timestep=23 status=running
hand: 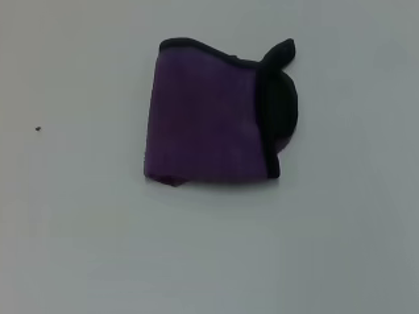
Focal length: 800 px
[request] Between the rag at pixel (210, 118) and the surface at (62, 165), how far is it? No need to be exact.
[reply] ~11 centimeters.
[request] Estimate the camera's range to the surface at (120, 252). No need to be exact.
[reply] ~54 centimeters.
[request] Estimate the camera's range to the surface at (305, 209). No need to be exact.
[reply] ~56 centimeters.
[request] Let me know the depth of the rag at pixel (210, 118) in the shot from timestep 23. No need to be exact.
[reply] ~58 centimeters.
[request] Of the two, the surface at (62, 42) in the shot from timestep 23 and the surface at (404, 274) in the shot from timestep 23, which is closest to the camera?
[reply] The surface at (404, 274) in the shot from timestep 23.
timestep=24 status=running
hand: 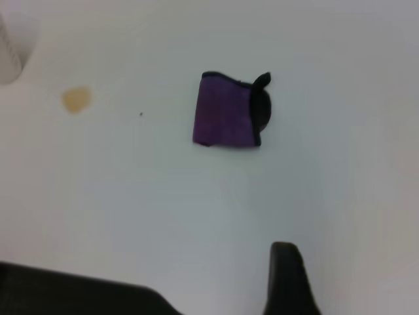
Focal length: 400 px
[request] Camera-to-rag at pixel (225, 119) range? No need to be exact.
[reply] ~56 centimeters.
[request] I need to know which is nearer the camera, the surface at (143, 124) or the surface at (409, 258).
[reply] The surface at (409, 258).
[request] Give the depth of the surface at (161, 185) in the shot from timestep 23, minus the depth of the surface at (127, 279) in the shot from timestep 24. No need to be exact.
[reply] 10 centimeters.
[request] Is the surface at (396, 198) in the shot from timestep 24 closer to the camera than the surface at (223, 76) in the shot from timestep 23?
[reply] Yes.
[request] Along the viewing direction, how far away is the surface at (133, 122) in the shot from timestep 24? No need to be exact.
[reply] ~59 centimeters.
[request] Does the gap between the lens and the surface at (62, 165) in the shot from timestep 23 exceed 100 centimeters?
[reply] No.
